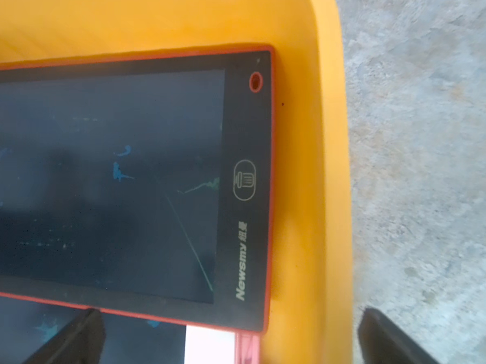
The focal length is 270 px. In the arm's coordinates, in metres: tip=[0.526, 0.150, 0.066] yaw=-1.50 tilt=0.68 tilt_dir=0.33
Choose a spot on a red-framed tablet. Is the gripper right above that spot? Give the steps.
Red-framed tablet: pixel (108, 204)
Going straight down, the gripper lands at: (251, 303)
Offset right in the image ≈ -0.075 m
Offset up in the image ≈ 0.041 m
Image right, in the arm's axes = (cos(yaw), sin(yaw)) = (cos(-1.50), sin(-1.50)) = (0.071, -0.997)
Image up, in the arm's axes = (-sin(yaw), cos(yaw)) = (0.997, 0.071)
Move = offset right × image right + offset up × image up = -0.075 × (0.071, -0.997) + 0.041 × (0.997, 0.071) = (0.036, 0.078) m
New position = tip + move = (0.526, 0.150) + (0.036, 0.078) = (0.562, 0.228) m
Length of the move = √(0.036² + 0.078²) = 0.086 m
Lined up (within 0.02 m)? 0.086 ≥ 0.02, so no
